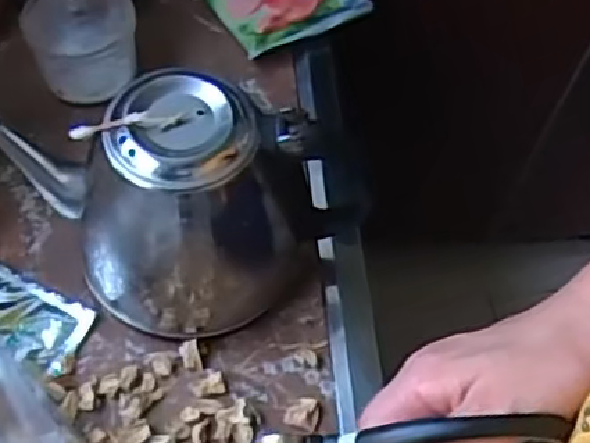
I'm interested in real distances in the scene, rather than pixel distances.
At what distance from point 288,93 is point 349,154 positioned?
188mm

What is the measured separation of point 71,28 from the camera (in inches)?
22.52

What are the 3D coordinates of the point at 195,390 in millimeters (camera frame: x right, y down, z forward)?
(-62, 104, 506)

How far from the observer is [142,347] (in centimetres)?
52.5

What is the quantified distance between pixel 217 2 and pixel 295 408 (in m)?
0.341

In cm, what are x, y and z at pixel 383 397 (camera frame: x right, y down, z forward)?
(3.9, 7.7, 36.3)

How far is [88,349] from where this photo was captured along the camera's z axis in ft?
1.709

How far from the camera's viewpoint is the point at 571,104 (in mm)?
1030

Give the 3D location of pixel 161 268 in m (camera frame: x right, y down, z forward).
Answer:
(-0.083, 0.029, 0.507)

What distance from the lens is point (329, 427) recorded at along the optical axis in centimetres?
50.4

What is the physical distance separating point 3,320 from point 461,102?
0.657 meters

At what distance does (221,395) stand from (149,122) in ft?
0.586

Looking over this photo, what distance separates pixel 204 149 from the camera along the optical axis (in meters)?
0.433

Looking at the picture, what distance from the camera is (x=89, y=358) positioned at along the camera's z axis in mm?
517

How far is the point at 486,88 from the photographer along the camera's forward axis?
991 millimetres

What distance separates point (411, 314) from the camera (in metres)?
1.391
